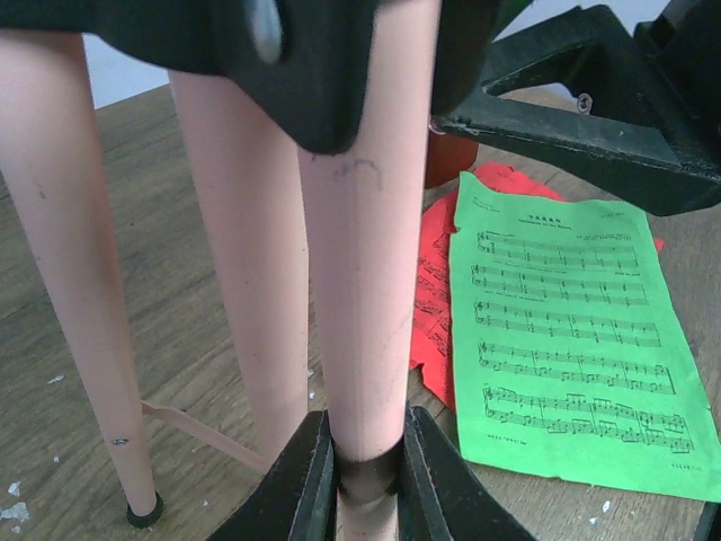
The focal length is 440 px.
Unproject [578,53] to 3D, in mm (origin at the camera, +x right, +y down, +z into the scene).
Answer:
(66, -68, 134)

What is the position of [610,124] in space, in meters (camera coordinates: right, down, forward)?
(0.065, -0.040, 0.116)

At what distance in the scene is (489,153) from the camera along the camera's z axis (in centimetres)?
54.4

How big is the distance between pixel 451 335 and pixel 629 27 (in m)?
0.537

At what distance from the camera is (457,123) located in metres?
0.106

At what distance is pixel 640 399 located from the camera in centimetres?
35.2

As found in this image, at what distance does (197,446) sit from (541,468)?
24.0 cm

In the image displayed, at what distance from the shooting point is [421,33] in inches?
1.70

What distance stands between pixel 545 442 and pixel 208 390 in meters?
0.250

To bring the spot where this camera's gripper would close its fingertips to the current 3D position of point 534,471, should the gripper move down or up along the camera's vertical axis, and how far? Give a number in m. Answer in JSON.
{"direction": "down", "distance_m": 0.104}

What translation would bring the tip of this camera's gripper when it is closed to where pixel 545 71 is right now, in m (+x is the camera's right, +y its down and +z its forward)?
(0.054, -0.095, 0.036)

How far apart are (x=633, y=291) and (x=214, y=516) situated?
40.6cm

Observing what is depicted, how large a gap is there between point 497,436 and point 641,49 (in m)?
0.261

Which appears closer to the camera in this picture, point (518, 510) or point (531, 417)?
point (518, 510)

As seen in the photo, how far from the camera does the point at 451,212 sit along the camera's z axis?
18.34 inches

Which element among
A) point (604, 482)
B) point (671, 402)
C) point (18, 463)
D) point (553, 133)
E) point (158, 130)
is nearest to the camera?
point (553, 133)

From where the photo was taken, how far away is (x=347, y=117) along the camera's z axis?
45 millimetres

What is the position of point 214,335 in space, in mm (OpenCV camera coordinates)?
(-121, 49, 353)

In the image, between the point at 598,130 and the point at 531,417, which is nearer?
the point at 598,130

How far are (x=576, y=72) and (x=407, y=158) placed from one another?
0.123 metres

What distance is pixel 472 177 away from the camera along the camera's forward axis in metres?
0.499

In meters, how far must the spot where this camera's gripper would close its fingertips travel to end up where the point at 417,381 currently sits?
0.258

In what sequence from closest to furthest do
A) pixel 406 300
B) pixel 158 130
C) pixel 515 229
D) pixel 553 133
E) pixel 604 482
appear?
pixel 406 300 → pixel 553 133 → pixel 604 482 → pixel 515 229 → pixel 158 130

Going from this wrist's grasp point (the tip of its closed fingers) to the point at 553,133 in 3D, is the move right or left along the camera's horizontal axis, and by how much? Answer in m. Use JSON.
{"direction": "right", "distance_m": 0.046}

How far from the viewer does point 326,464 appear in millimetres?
69

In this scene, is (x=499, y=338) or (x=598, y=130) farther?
(x=499, y=338)

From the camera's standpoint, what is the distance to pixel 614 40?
0.134 meters
